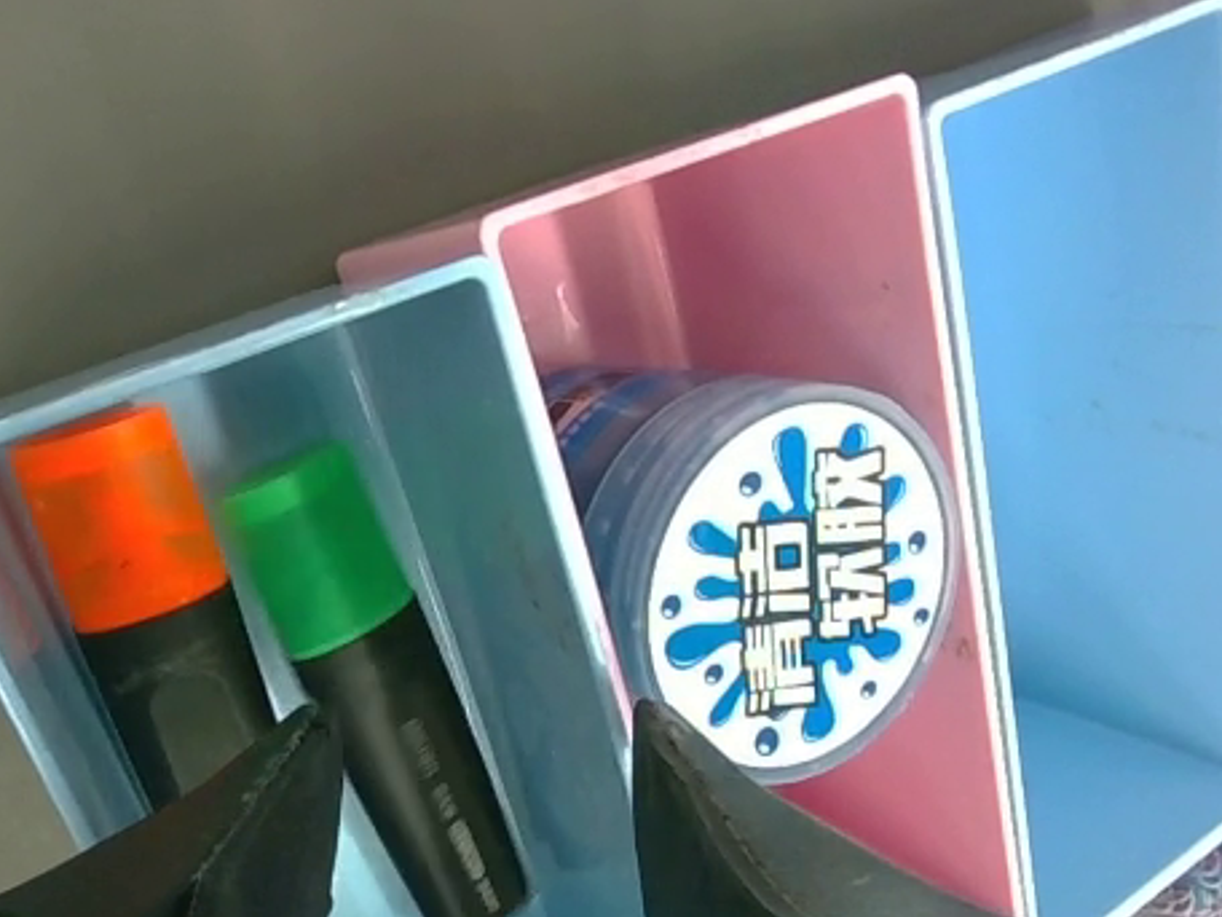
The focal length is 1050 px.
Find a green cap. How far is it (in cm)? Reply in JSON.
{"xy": [304, 524], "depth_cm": 18.3}
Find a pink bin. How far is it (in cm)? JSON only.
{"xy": [767, 248], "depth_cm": 18.8}
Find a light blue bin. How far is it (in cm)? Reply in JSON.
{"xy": [1083, 154], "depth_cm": 20.5}
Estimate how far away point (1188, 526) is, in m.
0.219
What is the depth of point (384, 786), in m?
0.202
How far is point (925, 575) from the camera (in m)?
0.172
